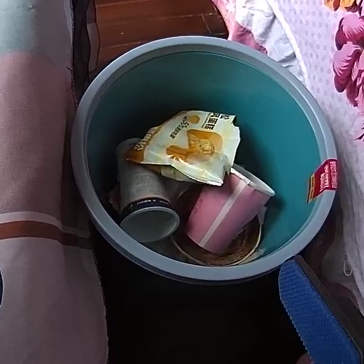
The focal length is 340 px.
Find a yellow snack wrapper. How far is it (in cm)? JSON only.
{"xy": [188, 142], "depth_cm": 35.1}
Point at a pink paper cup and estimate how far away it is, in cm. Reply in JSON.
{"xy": [224, 211], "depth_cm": 32.7}
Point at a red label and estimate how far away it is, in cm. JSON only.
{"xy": [324, 178], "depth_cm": 26.7}
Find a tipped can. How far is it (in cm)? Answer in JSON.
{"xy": [146, 198], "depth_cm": 31.9}
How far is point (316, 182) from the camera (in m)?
0.280
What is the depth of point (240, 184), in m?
0.318
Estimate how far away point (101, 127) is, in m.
0.324
